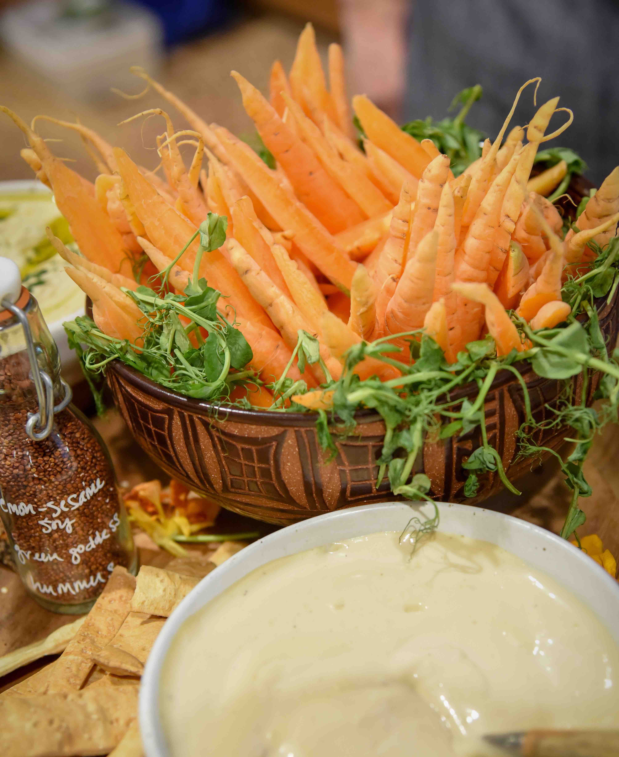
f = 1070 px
width across the pita chip seen at (x=160, y=590): 37 mm.
